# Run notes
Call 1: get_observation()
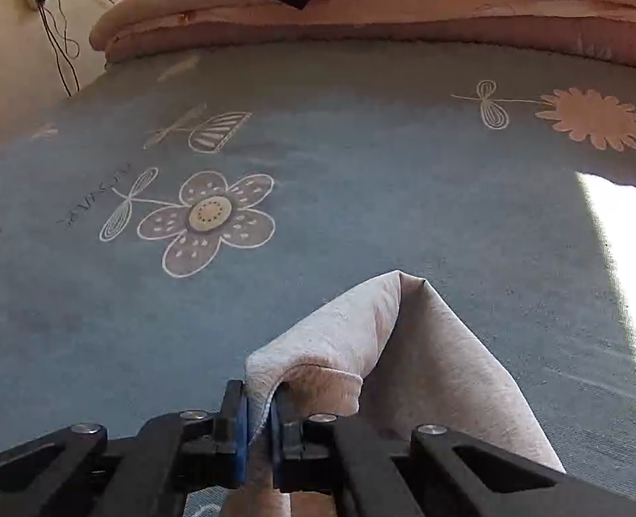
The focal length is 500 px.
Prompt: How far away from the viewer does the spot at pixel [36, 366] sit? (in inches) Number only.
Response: 17.1

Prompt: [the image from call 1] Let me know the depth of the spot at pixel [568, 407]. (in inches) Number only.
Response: 11.9

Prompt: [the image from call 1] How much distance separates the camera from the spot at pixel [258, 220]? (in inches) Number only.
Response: 20.5

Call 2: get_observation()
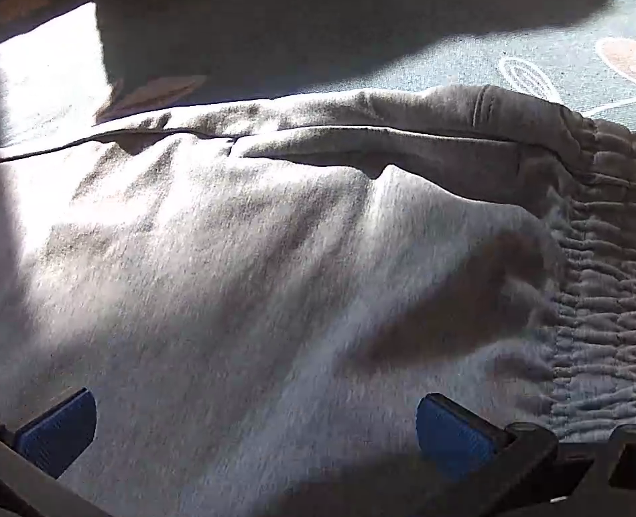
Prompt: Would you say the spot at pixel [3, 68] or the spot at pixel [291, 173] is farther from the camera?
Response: spot at pixel [3, 68]

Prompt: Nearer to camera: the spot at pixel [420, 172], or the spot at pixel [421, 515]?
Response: spot at pixel [421, 515]

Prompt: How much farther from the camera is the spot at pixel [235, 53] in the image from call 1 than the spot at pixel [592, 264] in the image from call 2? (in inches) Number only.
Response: 30.1

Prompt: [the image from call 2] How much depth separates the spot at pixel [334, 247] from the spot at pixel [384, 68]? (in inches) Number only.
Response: 2.6

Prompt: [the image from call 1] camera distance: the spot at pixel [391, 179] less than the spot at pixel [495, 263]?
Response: no

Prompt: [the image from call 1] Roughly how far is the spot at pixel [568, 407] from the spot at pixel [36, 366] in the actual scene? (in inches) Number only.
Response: 18.7

